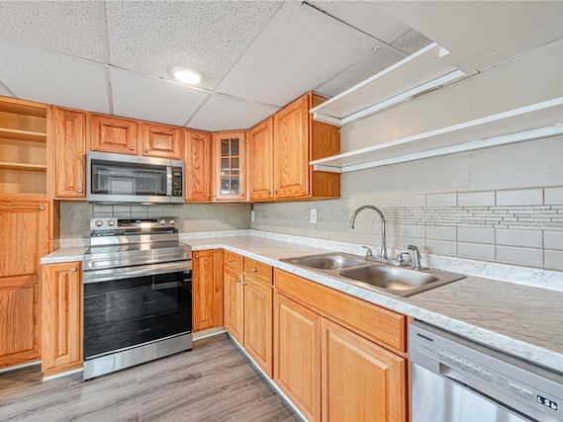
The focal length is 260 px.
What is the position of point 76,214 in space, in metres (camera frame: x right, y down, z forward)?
(-1.94, 0.04, 2.39)

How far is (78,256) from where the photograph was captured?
1.90m

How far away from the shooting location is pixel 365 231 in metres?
1.83

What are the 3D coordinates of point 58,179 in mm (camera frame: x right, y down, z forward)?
(-1867, -264, 2112)

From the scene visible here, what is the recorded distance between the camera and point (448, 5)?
2.62 ft

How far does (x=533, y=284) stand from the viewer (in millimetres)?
1096

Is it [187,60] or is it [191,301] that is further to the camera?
[191,301]

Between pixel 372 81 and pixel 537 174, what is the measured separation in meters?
0.87

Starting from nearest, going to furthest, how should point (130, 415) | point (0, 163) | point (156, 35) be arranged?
1. point (156, 35)
2. point (130, 415)
3. point (0, 163)

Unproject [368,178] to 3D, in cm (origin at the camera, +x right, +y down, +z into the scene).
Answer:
(62, -23, 184)

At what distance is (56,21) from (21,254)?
5.88 feet

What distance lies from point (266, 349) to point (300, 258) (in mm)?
677

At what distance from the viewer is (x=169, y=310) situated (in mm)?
2172

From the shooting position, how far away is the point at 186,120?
7.98 ft

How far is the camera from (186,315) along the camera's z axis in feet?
7.38

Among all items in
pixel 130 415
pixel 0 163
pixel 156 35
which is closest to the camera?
pixel 156 35

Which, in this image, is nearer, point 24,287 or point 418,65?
point 418,65

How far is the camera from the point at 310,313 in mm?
1394

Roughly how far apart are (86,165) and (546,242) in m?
3.06

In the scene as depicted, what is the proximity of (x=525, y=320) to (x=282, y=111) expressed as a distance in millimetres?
1949

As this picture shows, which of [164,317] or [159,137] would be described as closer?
[164,317]

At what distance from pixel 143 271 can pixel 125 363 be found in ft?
2.34

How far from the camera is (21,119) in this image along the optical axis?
7.20ft
